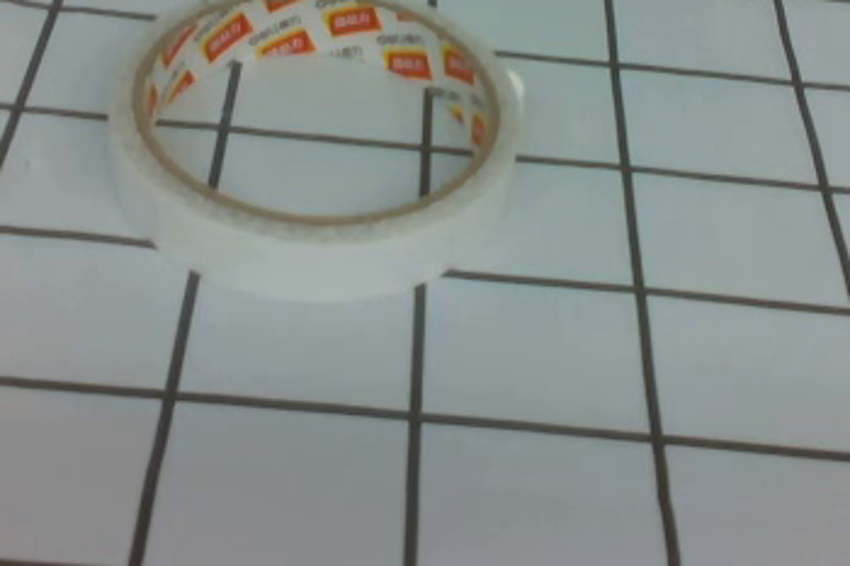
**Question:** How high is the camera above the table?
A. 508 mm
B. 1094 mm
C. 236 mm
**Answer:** C

